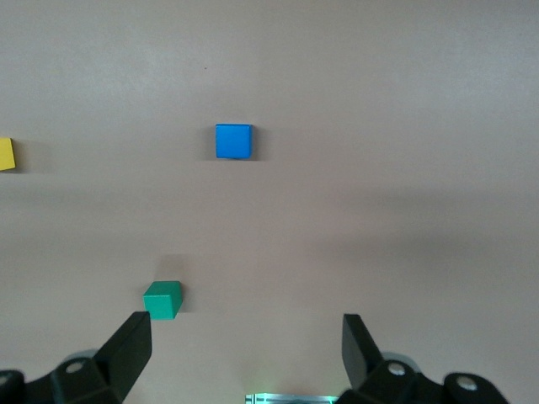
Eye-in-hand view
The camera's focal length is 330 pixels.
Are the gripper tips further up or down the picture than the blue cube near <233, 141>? The gripper tips are further down in the picture.
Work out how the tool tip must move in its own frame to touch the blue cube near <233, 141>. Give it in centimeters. The fingertips will meet the blue cube near <233, 141> after a gripper-frame move of 4.2 cm left, 11.3 cm up and 33.5 cm forward.
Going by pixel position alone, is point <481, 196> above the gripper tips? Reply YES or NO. YES.
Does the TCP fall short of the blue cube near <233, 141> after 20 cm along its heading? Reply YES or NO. YES
